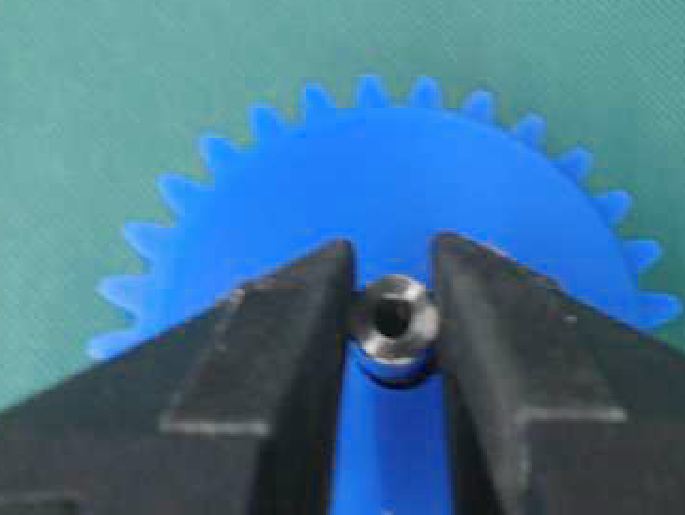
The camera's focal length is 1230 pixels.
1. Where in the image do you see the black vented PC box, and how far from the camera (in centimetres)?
I can't find the black vented PC box in this picture.
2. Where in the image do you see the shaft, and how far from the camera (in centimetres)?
x=393, y=317, 15.9 cm
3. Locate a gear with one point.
x=397, y=170
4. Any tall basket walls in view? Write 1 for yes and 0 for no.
0
